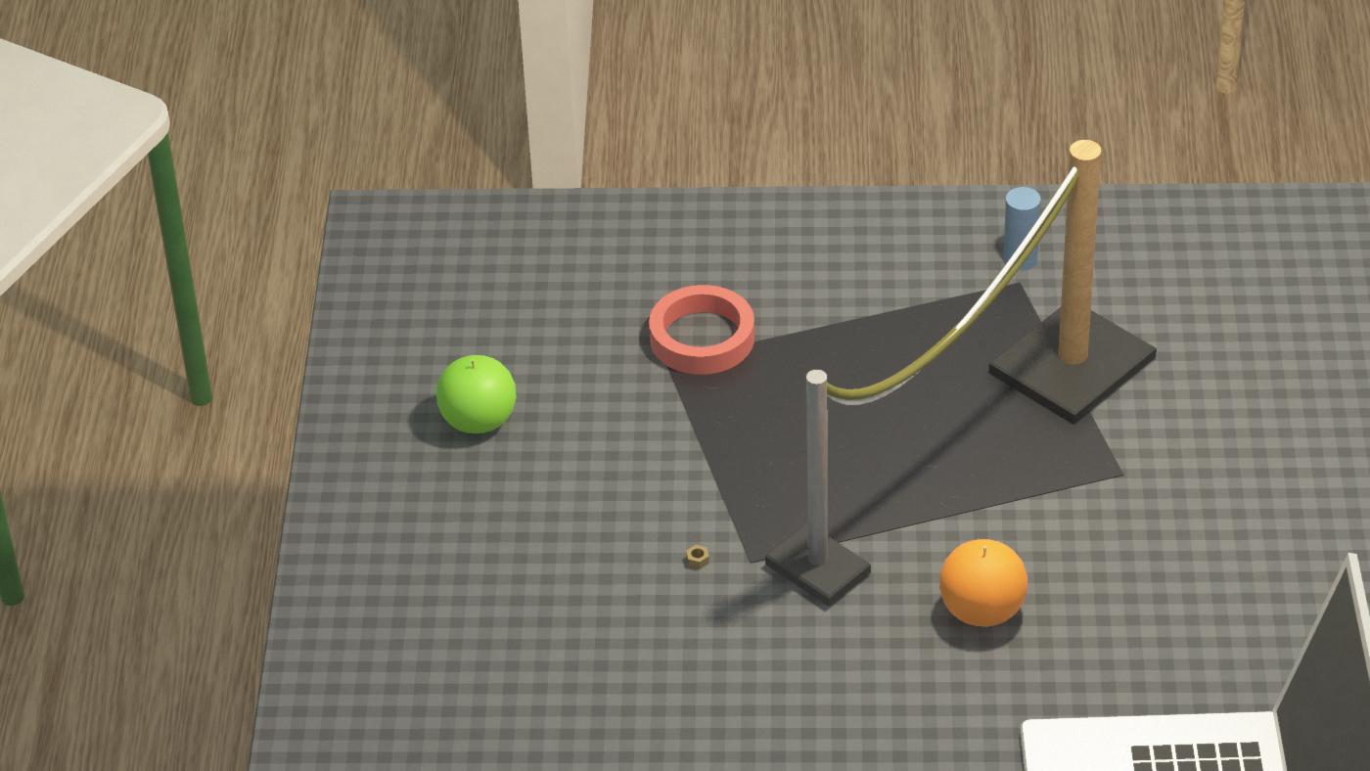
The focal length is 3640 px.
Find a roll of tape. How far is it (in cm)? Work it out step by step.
Location: (707, 354)
Opposite edges: (650, 329), (753, 329)
Span in pixels = 753 - 650 = 103 px
True span ≈ 10.1 cm
Distance from the camera = focal length * true span / span in pixels = 3640 * 10.1 / 103 = 356.9 cm
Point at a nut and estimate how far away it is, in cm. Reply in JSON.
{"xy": [698, 561], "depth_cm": 333.9}
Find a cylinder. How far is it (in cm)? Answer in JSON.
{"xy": [1021, 222], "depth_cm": 358.1}
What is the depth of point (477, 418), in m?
3.440
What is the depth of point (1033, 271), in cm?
362.4
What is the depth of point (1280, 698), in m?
3.170
